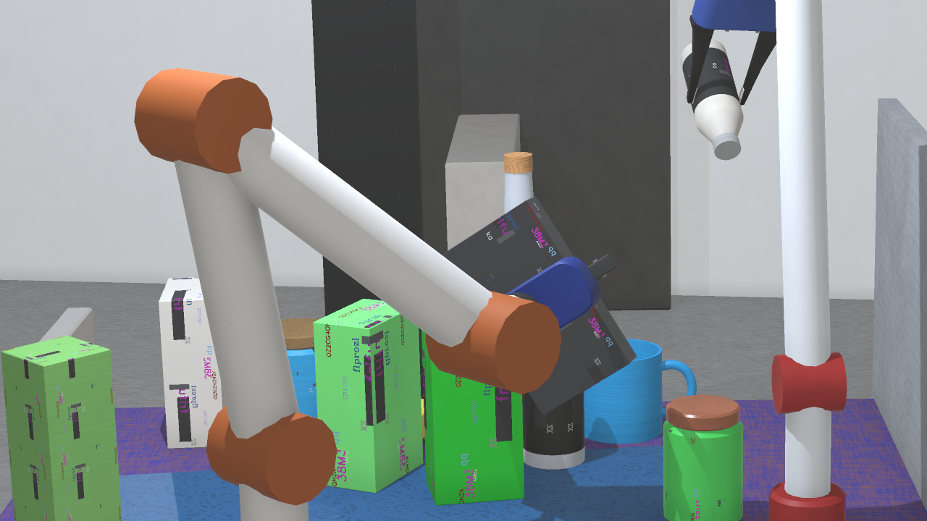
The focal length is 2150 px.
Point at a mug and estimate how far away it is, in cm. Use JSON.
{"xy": [631, 398], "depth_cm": 225.3}
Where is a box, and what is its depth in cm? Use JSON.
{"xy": [188, 365], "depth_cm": 226.7}
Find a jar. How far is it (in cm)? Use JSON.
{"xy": [702, 459], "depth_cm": 198.3}
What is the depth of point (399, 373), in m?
2.153
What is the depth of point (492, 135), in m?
4.729
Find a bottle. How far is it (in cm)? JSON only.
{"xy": [716, 100], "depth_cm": 240.7}
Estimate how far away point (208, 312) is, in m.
1.740
